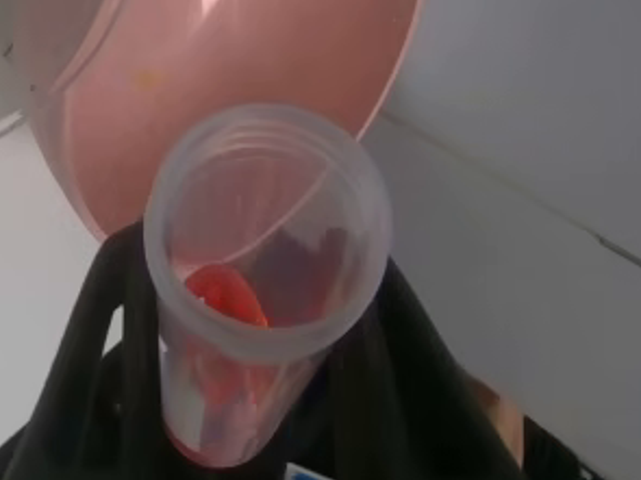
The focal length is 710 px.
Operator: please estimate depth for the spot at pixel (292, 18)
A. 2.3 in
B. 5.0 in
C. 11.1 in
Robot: C. 11.1 in
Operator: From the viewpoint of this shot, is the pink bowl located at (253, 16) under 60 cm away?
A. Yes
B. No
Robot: A. Yes
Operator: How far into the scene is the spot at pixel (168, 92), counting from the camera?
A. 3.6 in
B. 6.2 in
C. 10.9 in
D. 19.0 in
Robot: C. 10.9 in
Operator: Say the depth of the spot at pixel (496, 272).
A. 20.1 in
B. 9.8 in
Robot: A. 20.1 in
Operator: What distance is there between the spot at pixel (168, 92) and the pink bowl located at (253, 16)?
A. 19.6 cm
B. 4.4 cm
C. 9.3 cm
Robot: B. 4.4 cm
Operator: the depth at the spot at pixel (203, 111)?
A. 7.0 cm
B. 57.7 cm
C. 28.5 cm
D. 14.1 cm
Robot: C. 28.5 cm
